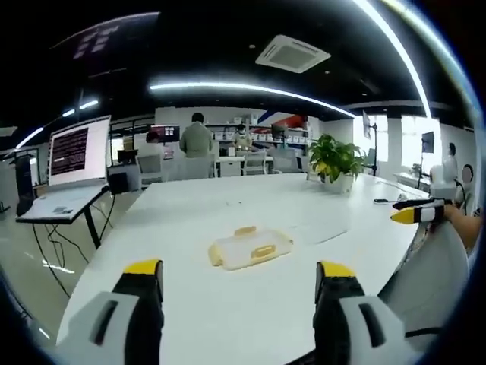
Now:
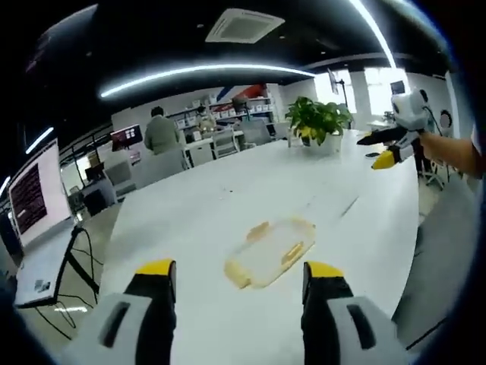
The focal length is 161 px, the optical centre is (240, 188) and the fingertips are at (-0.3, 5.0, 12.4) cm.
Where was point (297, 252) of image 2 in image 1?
[268, 252]
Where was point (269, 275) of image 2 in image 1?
[239, 263]
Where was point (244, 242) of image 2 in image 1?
[231, 235]
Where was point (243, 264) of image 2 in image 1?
[223, 250]
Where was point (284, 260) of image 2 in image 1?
[253, 254]
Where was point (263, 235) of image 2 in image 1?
[249, 236]
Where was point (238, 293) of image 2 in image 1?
[211, 268]
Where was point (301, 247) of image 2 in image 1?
[272, 250]
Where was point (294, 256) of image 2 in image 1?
[264, 255]
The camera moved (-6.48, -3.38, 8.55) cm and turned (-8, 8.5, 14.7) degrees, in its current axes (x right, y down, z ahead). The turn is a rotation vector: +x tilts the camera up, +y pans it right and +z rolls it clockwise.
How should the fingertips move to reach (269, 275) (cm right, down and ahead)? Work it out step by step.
Same point in image 1: (239, 263)
Lens distortion: significant, but it mostly cancels in the depth
With the camera's turn undone = (239, 263) rotated by (8, -8.5, -14.7) degrees = (231, 238)
Disparity in x = 231 - 269 = -38 px
Pixels from centre = 231 - 240 = -9 px
Depth = (focal length * move right - pixels from centre * move ahead) / disparity = (161 * (-6.48) - (-9) * 8.55) / (-38) = (-1043.28 - (-76.95)) / (-38) = -966.33 / (-38) = 25.4 cm
Right of the camera: about 5.3 cm
Down from the camera: about 15.6 cm
Offset = (right, down, depth) - fingertips = (5.3, 15.6, 25.4) - (-0.3, 5.0, 12.4) = (5.6, 10.6, 13.0) cm
Between the fingers? no
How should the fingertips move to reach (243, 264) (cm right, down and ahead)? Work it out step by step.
Same point in image 1: (223, 250)
Lens distortion: small
With the camera's turn undone = (223, 250) rotated by (8, -8.5, -14.7) degrees = (213, 232)
Disparity in y = 232 - 264 = -32 px
Pixels from centre = 232 - 188 = 44 px
Depth = (focal length * move down - pixels from centre * move ahead) / disparity = (161 * (-3.38) - 44 * 8.55) / (-32) = (-544.18 - 376.2) / (-32) = -920.38 / (-32) = 28.8 cm
Right of the camera: about 0.6 cm
Down from the camera: about 14.7 cm
Offset = (right, down, depth) - fingertips = (0.6, 14.7, 28.8) - (-0.3, 5.0, 12.4) = (0.9, 9.7, 16.4) cm
Between the fingers? no
